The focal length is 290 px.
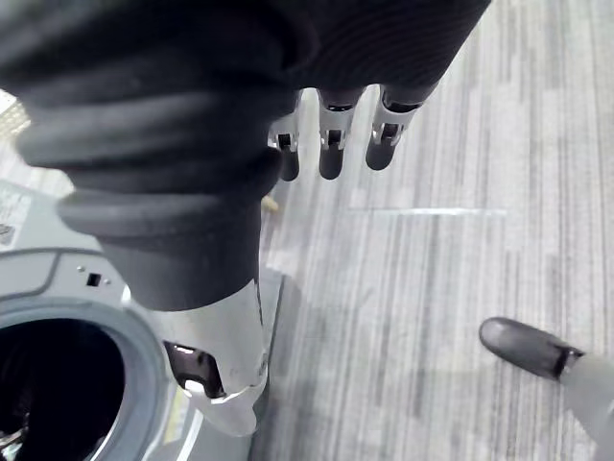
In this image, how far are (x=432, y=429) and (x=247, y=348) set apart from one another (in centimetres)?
58.4

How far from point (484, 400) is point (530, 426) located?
0.221ft

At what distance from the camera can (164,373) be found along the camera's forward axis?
0.480 metres

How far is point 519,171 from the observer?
551mm

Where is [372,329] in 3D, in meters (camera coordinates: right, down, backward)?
(0.150, 0.181, -0.596)

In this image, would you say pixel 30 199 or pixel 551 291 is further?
pixel 551 291

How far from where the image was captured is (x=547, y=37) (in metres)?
0.596

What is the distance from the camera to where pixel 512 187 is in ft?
1.801

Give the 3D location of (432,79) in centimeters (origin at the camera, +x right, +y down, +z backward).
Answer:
(3.4, -4.1, -7.3)

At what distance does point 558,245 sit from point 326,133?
553mm

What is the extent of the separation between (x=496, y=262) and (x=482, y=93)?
1.231 ft

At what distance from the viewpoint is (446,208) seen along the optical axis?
0.594 metres

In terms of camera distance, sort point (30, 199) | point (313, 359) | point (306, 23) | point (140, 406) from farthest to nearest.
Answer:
point (313, 359) > point (140, 406) > point (30, 199) > point (306, 23)

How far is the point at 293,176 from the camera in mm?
162

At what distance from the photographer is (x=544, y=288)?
0.483 metres

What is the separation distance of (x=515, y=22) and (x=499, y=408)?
79.7 centimetres

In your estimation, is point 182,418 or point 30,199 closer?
point 30,199

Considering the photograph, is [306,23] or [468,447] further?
[468,447]

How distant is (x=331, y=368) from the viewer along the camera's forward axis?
613 millimetres

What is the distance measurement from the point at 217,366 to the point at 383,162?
151 mm

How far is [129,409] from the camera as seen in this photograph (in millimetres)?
441

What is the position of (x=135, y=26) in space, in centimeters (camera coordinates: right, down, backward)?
(-2.1, -2.7, -3.6)

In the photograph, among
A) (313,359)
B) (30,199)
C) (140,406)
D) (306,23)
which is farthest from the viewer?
(313,359)
